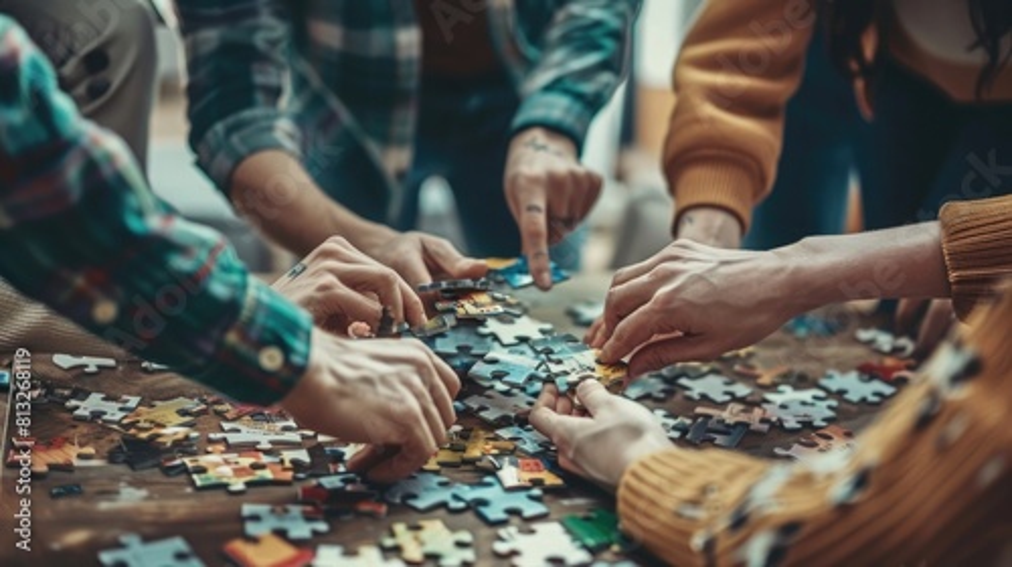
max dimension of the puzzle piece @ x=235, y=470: 63 millimetres
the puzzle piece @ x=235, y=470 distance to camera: 1020 millimetres
